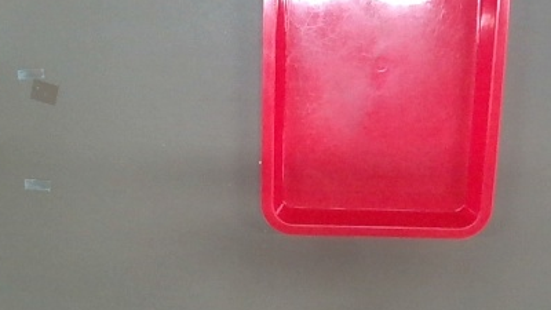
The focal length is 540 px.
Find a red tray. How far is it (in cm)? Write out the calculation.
Pixel: (382, 87)
Edges: (261, 82), (502, 88)
Size in pixels = √((502 − 261)² + (88 − 82)²) = 241 px
Real size ≈ 26.3 cm
Depth = focal length × real size / size in pixels = 540 × 26.3 / 241 = 58.9 cm
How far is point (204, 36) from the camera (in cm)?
60.5
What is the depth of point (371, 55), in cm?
60.7
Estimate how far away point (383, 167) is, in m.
0.630
